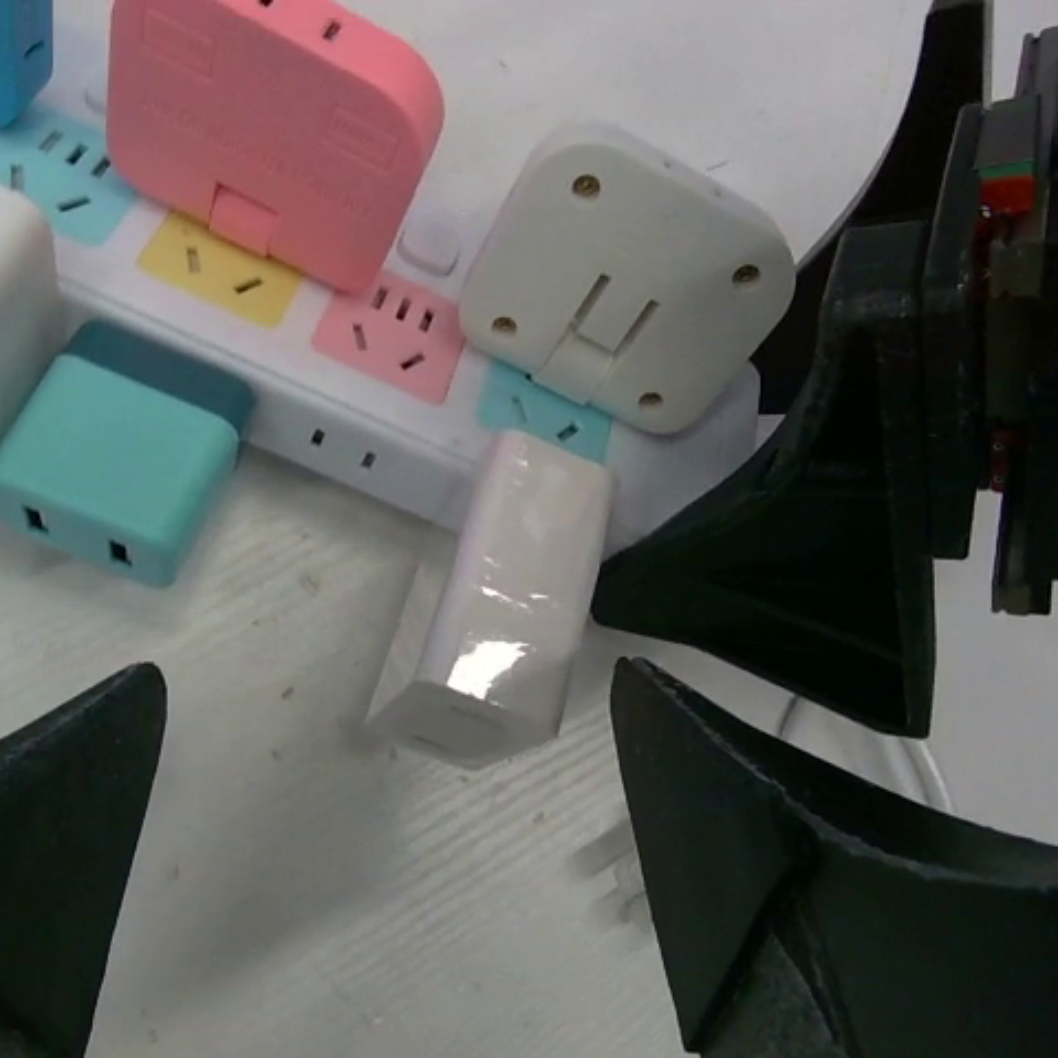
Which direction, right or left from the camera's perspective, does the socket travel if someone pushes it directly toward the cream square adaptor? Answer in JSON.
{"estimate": "right"}
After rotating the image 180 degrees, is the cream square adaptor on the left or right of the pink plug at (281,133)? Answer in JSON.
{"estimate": "left"}
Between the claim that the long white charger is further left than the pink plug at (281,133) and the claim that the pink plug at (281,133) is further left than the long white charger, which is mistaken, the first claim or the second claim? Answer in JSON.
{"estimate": "the first claim"}
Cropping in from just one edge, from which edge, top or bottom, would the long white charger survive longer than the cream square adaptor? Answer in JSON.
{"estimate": "top"}
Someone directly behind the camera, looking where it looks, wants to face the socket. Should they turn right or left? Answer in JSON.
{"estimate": "left"}
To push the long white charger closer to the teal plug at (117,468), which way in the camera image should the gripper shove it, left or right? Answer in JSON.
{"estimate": "left"}
